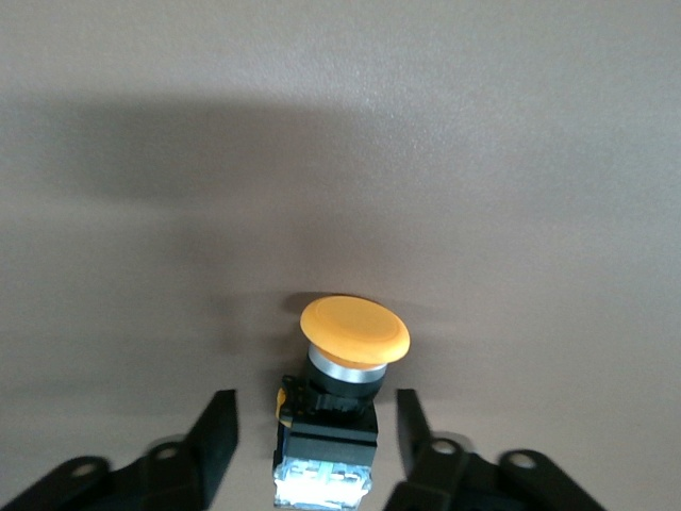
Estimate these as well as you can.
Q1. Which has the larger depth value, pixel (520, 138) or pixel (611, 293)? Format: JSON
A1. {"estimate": "pixel (611, 293)"}

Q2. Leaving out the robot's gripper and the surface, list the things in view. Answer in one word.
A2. Button

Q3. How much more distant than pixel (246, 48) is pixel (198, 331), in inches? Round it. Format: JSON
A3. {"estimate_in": 1}

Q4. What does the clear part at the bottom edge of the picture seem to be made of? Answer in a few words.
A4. Clear plastic

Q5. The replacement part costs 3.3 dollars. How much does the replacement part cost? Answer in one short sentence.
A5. The replacement part costs 3.3 dollars.

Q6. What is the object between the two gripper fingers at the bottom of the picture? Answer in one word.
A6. Button

